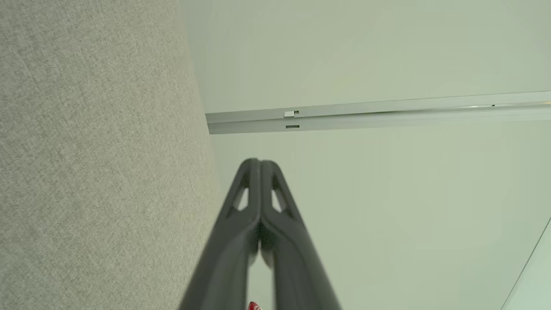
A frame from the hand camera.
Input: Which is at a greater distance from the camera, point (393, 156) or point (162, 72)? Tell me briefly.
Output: Between point (393, 156) and point (162, 72), the one lying at greater depth is point (393, 156).
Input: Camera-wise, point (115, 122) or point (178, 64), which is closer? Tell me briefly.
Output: Of point (115, 122) and point (178, 64), nearest the camera position is point (115, 122).
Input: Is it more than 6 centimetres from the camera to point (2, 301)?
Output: yes
